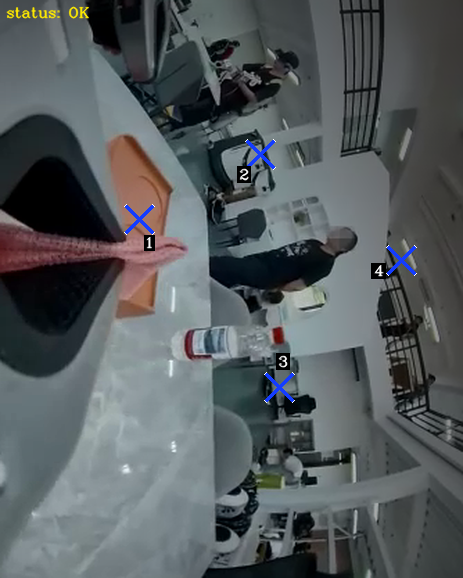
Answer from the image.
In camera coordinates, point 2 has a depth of 319cm.
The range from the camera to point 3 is 519cm.
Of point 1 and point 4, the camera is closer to point 1.
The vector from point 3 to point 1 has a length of 573cm.
